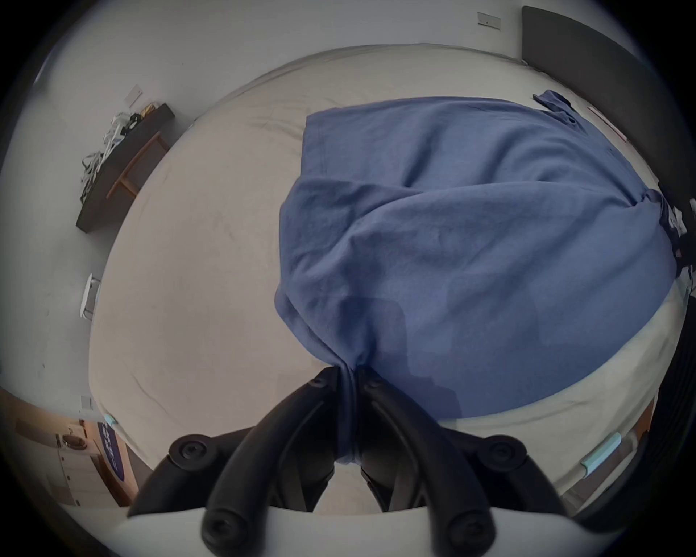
How far does pixel (x=182, y=234) lie from the point of view of this shot? No need to be exact. 21 centimeters
Which one's further back, pixel (x=277, y=114) or pixel (x=499, y=290)? Pixel (x=277, y=114)
Estimate how far pixel (x=277, y=114) lies from pixel (x=337, y=347) in the physical scene. No need to be exact. 42 centimeters
is pixel (x=369, y=200) nearer to camera compared to pixel (x=231, y=246) Yes
How far is pixel (x=337, y=347) from me, looking through this camera? No need to be exact. 11 centimeters
Camera distance of pixel (x=400, y=214)? No need to be exact. 13 centimeters
How distant is pixel (x=400, y=214) from pixel (x=369, y=200)? No need to be exact. 3 centimeters
